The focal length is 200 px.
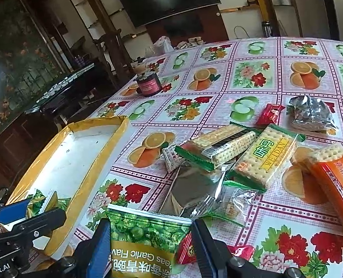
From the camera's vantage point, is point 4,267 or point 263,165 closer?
point 4,267

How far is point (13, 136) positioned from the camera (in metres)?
2.227

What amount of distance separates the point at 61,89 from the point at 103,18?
165.9cm

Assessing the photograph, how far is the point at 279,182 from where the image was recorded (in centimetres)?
20.0

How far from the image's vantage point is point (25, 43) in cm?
236.3

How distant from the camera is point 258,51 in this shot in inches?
17.15

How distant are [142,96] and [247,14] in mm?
2116

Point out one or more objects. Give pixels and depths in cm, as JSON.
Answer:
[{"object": "flat green pea packet", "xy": [142, 244], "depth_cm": 10.2}]

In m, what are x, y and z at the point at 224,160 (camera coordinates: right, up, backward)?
(0.060, -0.022, -0.221)

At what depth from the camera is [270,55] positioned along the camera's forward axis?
405 millimetres

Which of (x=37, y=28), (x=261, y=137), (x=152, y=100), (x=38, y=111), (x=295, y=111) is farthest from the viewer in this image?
(x=37, y=28)

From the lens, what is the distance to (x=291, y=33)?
1671 mm

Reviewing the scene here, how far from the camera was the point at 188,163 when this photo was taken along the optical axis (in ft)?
0.792

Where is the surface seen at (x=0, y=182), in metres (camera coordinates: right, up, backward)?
(-2.381, -0.511, -2.005)

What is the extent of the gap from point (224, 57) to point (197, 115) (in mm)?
229

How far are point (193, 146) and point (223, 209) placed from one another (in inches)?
3.21

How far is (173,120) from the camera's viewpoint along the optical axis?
38.5cm

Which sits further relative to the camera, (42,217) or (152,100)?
(152,100)
